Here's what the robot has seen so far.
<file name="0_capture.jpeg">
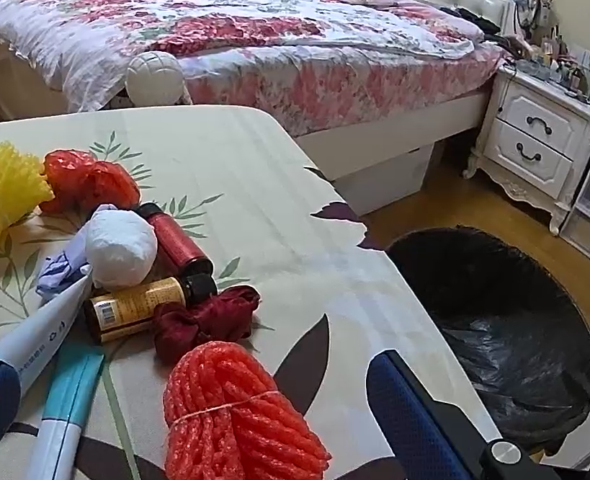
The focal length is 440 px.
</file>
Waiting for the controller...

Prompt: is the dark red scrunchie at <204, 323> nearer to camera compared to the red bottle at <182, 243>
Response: yes

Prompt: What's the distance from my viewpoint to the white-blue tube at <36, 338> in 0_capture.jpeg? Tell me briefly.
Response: Close to 17.5 cm.

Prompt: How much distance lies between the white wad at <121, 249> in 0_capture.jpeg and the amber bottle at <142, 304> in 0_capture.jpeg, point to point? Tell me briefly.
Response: About 3.1 cm, straight-line.

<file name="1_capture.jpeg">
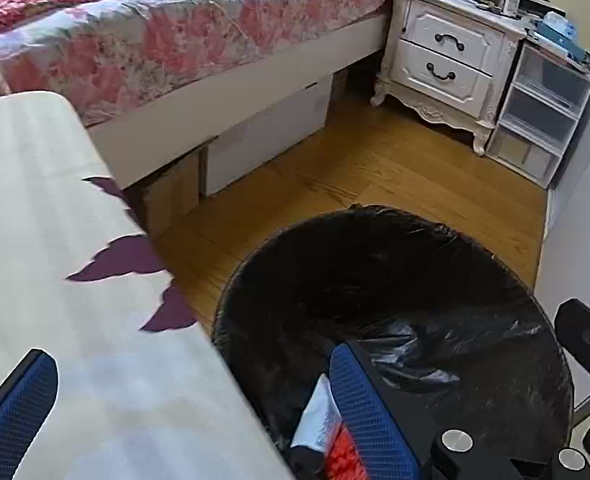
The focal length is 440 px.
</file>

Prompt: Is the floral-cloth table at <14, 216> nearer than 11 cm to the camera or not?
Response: no

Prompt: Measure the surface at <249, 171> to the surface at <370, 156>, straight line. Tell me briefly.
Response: I get 48.1 cm.

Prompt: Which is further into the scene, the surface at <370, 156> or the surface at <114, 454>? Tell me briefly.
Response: Farther: the surface at <370, 156>

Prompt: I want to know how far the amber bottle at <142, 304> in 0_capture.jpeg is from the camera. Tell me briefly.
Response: Around 21.8 cm.

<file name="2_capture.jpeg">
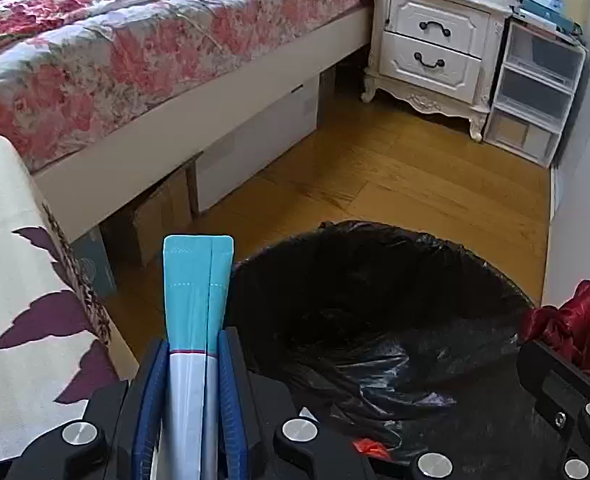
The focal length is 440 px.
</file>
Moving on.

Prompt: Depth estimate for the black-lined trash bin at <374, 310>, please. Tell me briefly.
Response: Depth: 38.0 cm.

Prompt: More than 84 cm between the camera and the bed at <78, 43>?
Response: no

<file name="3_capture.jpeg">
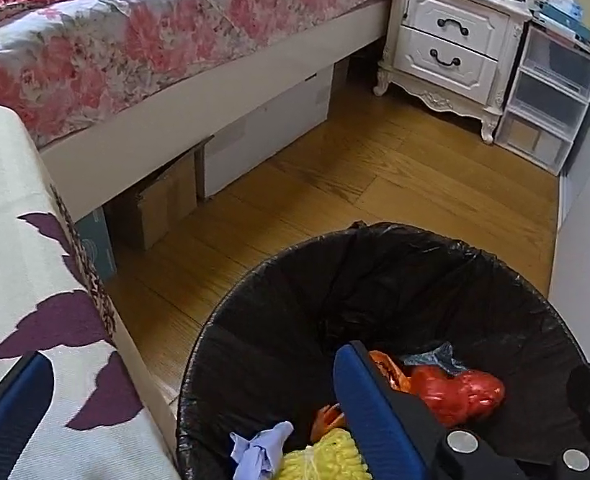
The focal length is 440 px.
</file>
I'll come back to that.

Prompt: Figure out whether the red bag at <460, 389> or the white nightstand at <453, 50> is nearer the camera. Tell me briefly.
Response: The red bag, I think.

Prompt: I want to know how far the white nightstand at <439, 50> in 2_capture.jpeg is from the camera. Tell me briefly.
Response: Maybe 157.7 cm.

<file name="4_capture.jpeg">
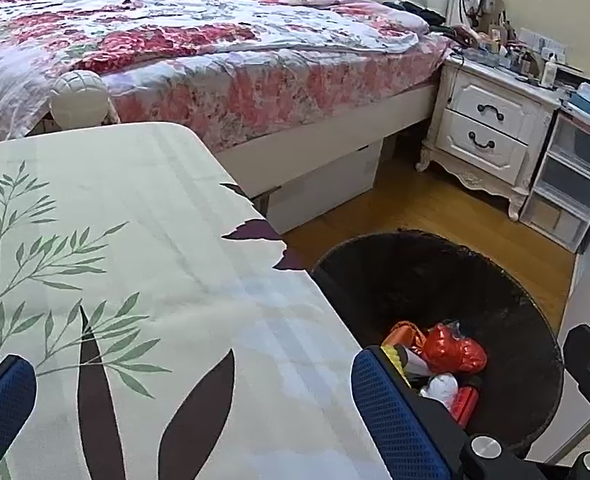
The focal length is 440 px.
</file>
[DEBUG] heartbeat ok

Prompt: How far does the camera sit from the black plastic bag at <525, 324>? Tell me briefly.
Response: Looks like 43.7 cm.

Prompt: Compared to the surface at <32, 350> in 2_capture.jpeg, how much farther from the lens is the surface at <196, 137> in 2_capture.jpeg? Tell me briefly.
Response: Around 82.3 cm, I think.

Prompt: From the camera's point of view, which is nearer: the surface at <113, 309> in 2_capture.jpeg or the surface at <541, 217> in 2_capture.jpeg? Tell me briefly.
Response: It looks like the surface at <113, 309> in 2_capture.jpeg is nearer.

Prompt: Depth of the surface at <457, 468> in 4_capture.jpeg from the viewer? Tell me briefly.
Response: I'd say 7.3 cm.

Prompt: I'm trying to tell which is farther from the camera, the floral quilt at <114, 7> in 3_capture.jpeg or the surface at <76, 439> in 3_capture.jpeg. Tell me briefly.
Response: The floral quilt at <114, 7> in 3_capture.jpeg, by depth.

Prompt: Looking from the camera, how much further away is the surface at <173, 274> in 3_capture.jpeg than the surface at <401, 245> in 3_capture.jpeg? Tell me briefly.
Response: Roughly 68.0 cm farther from the camera.

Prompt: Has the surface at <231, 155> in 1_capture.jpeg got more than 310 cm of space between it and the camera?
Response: no

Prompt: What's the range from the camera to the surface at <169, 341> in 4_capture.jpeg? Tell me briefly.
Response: That's 23.7 cm.

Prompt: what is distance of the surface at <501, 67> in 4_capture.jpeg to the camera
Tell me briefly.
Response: Maybe 175.6 cm.

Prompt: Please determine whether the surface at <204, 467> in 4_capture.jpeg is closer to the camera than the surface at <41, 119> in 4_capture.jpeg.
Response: yes

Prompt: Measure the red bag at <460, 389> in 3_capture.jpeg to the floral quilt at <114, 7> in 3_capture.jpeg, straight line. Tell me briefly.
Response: Just about 68.3 cm.

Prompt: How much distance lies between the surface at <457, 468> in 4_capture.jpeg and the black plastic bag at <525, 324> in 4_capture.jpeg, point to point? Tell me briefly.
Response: Estimated: 43.1 cm.

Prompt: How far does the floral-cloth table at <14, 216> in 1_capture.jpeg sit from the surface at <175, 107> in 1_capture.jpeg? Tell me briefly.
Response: Somewhere around 70.7 cm.

